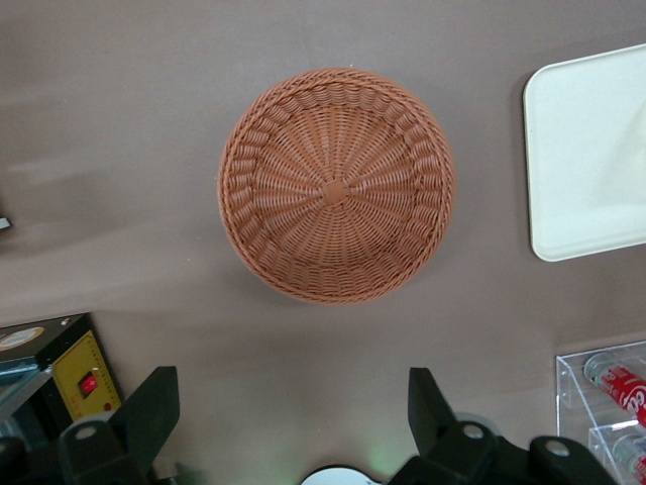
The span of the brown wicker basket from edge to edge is 28.5 centimetres.
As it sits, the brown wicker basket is 6.0 centimetres tall.
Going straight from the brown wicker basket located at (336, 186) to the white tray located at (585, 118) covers 34.1 centimetres.
